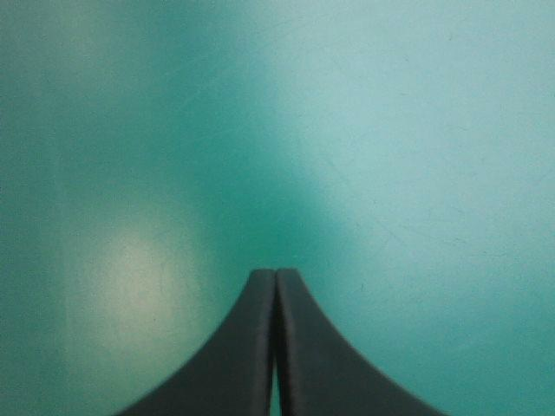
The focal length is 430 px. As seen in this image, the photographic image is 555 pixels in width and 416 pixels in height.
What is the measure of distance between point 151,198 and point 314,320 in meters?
0.242

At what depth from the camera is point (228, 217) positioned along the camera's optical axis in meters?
0.303

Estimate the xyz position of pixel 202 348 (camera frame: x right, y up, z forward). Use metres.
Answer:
(-0.013, -0.029, 0.078)

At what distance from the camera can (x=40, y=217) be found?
0.315m

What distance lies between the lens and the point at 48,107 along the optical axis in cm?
31.7

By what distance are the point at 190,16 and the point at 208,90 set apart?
5.4 cm

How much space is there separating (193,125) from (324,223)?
116mm

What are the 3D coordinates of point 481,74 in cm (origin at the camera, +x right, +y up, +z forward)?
(13.7, 7.4, 28.5)

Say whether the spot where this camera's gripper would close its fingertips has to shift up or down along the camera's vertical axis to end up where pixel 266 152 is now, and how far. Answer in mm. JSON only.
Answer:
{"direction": "up", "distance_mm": 55}

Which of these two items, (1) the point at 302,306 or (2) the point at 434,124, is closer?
(1) the point at 302,306

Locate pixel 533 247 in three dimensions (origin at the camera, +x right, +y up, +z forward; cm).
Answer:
(17.0, -4.0, 28.4)

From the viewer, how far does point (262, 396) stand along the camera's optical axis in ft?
0.209

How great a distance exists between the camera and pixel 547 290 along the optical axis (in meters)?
0.284

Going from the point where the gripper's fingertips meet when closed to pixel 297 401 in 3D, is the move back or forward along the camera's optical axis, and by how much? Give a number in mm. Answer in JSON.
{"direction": "back", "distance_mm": 58}

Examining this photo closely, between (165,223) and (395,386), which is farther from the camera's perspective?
(165,223)

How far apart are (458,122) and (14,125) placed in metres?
0.315

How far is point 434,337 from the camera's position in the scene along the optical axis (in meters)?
0.290

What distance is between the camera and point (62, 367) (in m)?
0.307

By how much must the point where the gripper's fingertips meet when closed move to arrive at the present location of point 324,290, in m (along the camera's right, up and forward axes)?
(0.033, -0.041, 0.177)

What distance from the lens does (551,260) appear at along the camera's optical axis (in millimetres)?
284

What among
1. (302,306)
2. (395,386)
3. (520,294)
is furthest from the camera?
(520,294)

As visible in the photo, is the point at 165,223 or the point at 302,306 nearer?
the point at 302,306

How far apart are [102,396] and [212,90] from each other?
0.750ft

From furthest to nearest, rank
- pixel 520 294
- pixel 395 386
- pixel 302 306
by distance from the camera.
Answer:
pixel 520 294 > pixel 302 306 > pixel 395 386

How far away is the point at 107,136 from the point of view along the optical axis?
1.025ft

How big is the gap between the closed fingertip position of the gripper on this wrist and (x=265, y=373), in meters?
0.048

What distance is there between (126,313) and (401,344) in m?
0.193
